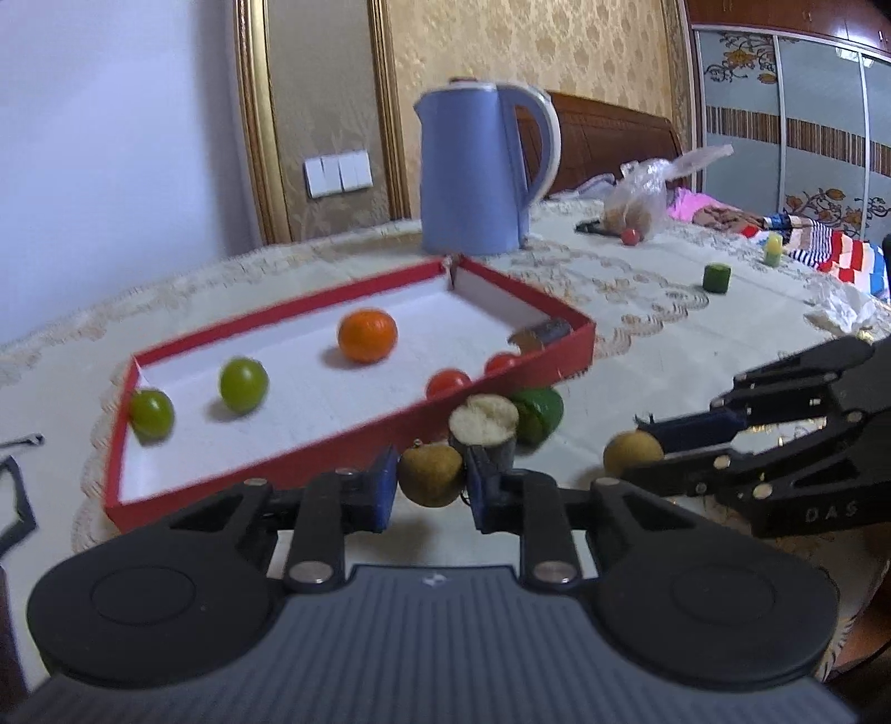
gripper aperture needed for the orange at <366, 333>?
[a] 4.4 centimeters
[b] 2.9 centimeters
a
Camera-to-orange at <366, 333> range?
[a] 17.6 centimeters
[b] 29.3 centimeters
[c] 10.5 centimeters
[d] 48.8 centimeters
b
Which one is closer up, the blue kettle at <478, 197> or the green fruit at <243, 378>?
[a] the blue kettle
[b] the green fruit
b
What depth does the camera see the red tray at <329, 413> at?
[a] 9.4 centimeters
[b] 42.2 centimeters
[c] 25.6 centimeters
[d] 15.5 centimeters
c
